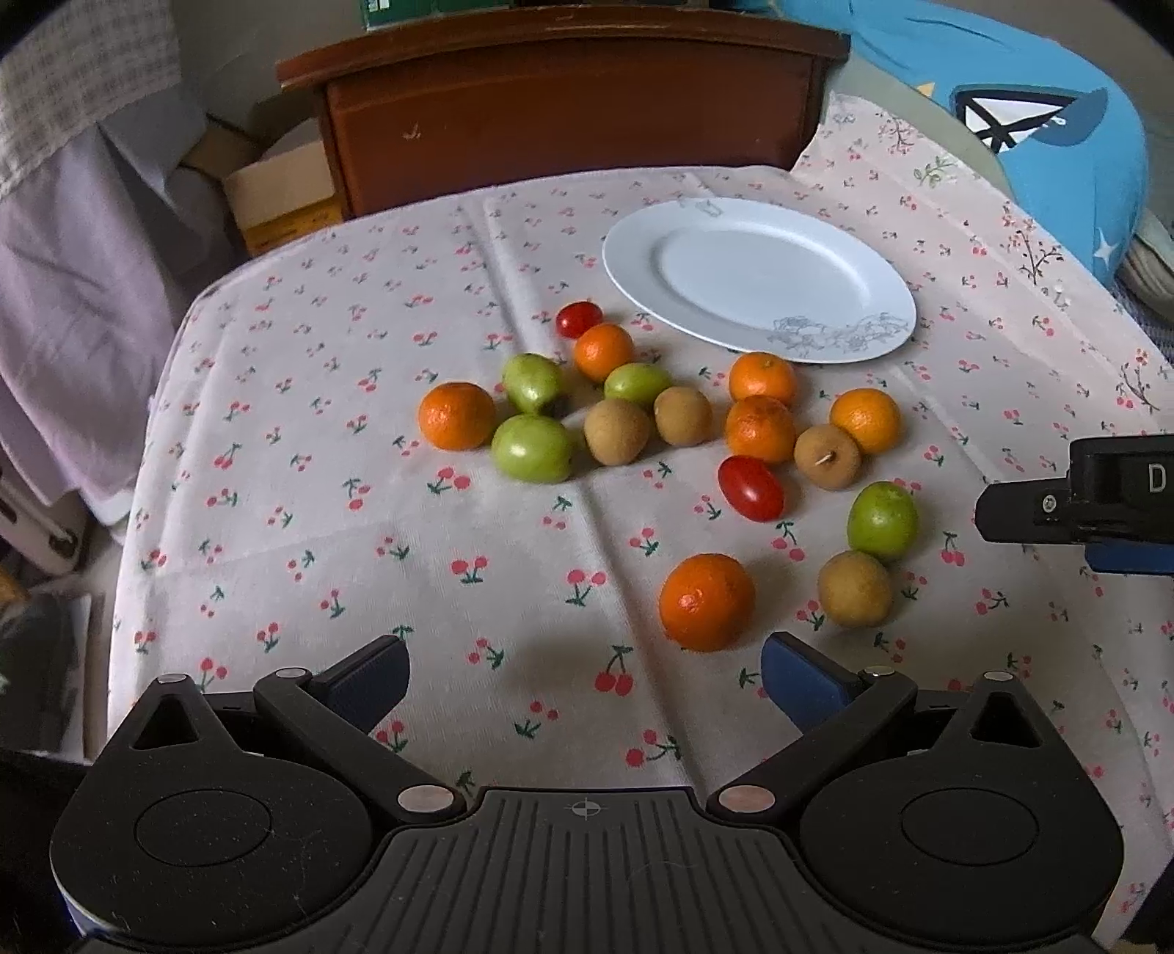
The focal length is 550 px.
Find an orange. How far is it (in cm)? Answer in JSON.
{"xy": [706, 597], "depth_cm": 16.4}
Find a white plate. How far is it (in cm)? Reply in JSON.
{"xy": [739, 273], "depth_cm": 32.0}
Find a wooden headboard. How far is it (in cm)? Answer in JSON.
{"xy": [486, 97], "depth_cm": 34.2}
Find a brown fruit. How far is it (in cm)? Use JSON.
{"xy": [825, 452], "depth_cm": 20.4}
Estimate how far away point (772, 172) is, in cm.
43.0
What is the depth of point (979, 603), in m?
0.180
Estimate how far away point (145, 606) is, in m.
0.183
